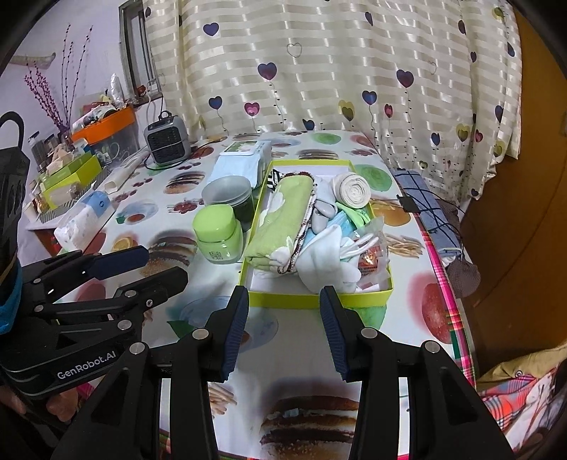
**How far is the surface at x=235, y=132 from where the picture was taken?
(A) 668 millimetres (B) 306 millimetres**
A

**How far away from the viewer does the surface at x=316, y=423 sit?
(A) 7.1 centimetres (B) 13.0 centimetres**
B

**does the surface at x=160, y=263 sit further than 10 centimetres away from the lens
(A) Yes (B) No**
A

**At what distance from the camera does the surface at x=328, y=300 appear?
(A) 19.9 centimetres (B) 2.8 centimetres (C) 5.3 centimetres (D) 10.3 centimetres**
D

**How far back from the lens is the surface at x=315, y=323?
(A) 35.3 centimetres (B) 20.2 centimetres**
B

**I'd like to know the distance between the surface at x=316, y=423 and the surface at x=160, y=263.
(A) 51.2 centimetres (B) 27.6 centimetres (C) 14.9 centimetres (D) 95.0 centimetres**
B

